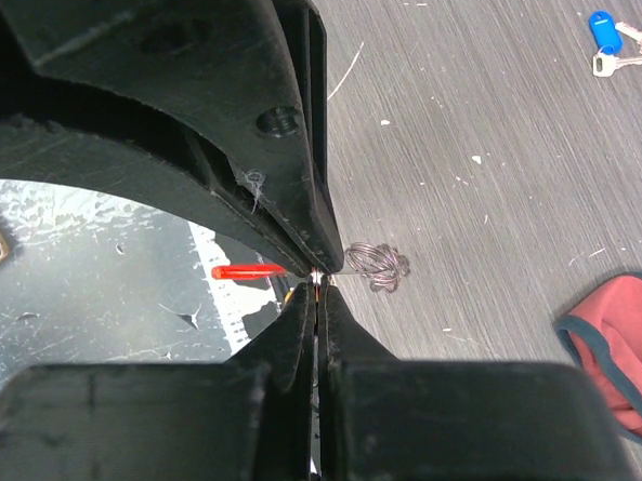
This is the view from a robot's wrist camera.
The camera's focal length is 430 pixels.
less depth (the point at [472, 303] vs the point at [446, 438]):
the point at [446, 438]
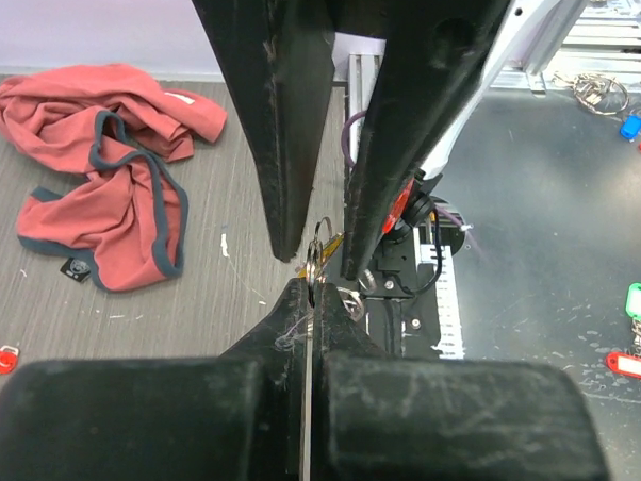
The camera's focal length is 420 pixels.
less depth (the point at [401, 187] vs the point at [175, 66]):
the point at [401, 187]
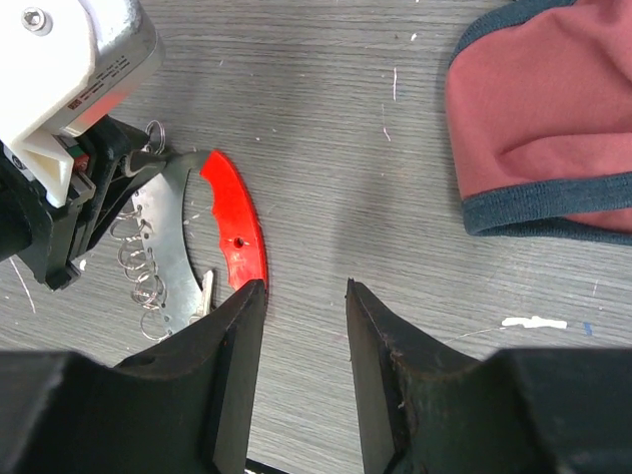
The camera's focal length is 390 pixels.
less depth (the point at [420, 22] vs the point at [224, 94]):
the point at [420, 22]
